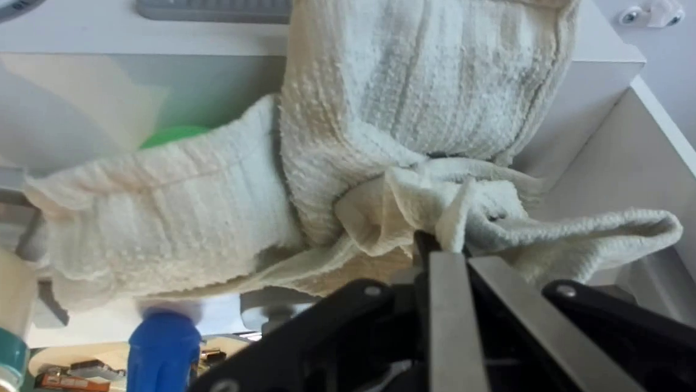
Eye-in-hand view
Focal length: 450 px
[INFO] range to the surface at [435, 333]: 3.6 in.
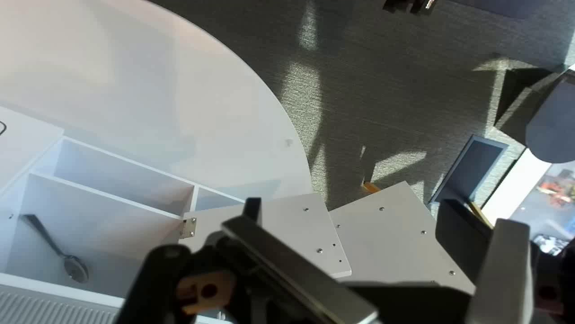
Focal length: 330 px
[INFO] range to the surface at [418, 272]: 21.3 in.
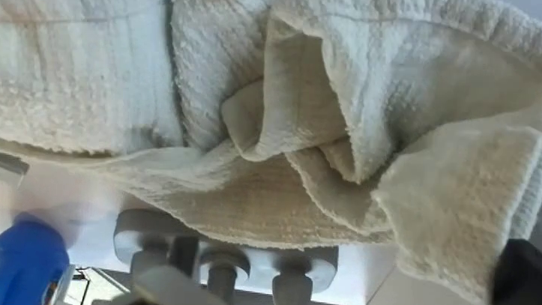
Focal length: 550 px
[INFO] range to the surface at [20, 16]: 7.7 in.
